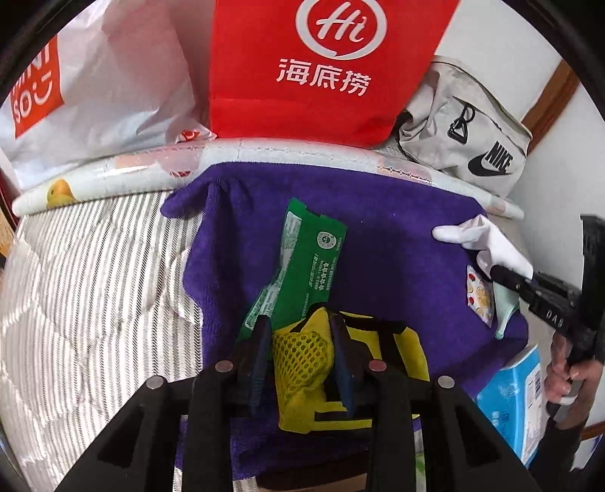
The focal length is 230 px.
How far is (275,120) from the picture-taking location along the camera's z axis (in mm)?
217

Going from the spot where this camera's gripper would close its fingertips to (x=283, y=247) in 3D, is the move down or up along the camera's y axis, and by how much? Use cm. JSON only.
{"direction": "up", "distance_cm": 4.6}

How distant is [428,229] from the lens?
233 mm

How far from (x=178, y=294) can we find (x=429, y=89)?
37.3 cm

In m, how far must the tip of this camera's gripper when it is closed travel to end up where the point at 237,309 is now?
0.04

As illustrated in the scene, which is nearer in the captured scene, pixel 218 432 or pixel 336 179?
pixel 218 432

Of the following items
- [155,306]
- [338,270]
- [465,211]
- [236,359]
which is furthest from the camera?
[465,211]

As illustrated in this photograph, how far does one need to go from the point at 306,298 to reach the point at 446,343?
141mm

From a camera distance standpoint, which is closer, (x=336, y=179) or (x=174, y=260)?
(x=174, y=260)

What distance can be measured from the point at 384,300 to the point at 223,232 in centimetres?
13.6

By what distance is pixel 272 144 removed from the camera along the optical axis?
7.28 inches

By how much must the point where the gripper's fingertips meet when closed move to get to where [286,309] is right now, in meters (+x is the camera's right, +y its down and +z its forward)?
(-0.008, -0.005, 0.019)

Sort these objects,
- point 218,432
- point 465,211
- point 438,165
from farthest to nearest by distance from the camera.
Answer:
point 438,165 → point 465,211 → point 218,432

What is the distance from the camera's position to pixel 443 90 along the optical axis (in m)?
0.20

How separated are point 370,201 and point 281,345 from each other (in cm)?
16.2

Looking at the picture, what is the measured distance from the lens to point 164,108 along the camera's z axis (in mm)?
152

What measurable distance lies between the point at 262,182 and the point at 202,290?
0.323 feet

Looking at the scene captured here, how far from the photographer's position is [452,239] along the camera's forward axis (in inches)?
8.52

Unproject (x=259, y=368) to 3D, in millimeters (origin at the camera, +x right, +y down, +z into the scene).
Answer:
(-15, 40, 81)

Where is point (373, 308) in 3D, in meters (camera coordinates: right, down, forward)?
(0.059, 0.036, 0.175)

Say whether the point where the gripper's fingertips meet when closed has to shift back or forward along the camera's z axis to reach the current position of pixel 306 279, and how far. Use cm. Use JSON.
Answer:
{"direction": "forward", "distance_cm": 3.3}

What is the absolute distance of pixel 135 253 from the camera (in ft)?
0.51

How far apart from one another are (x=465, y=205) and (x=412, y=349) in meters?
0.23

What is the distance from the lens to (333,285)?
17.5 cm

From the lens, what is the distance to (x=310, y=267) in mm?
170

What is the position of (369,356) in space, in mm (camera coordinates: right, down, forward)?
(28, 36, 83)
